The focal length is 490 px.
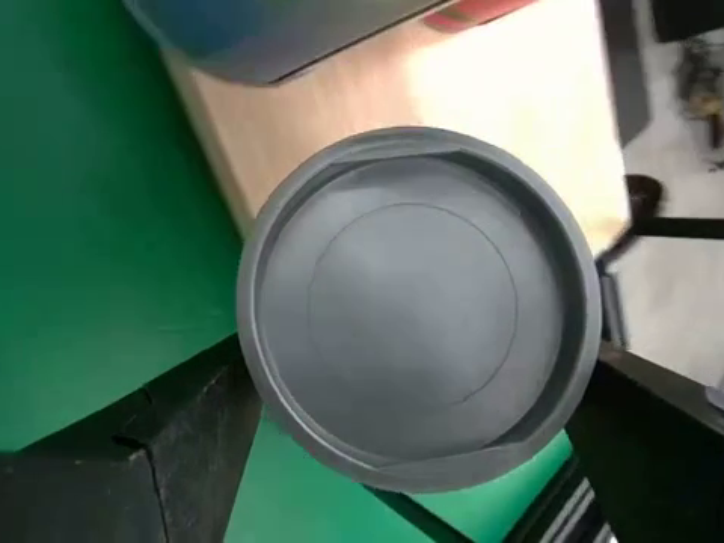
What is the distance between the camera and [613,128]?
0.807 feet

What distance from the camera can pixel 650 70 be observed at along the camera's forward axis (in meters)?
2.088

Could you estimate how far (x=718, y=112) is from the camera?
2437 mm

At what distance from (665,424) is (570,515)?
288mm

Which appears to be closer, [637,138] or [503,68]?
[503,68]

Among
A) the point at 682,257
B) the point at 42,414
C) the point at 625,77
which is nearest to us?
the point at 42,414

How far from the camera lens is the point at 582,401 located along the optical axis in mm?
90

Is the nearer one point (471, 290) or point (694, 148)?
point (471, 290)

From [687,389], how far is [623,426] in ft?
0.037

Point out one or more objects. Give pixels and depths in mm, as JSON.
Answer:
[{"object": "can", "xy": [420, 308], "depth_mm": 90}]

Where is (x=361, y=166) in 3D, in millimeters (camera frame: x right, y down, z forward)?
(0, -19, 89)

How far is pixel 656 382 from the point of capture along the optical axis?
7.6 cm

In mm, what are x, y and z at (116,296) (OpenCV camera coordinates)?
(-78, 8, 158)

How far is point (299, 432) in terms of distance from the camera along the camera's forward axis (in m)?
0.085

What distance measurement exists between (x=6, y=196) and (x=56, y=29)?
51 mm

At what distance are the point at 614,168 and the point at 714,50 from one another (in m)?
2.810

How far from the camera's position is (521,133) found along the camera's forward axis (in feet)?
0.668

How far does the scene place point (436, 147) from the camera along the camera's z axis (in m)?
0.087
